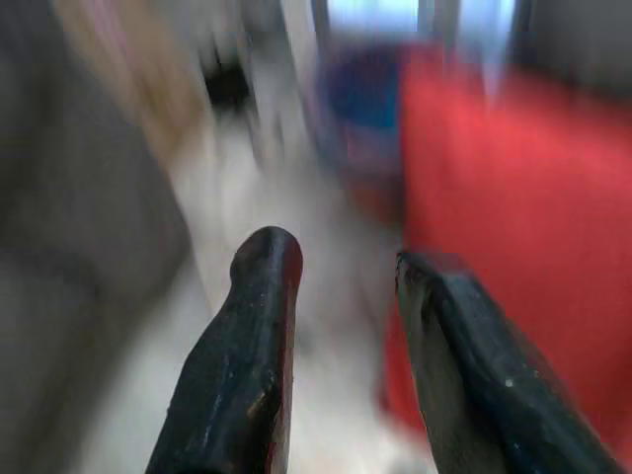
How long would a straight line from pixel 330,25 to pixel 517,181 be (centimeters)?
94.2
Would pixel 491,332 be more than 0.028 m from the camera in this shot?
Yes
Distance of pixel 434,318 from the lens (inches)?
2.8
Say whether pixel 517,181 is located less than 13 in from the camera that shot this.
Yes
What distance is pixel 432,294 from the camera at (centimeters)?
7.2
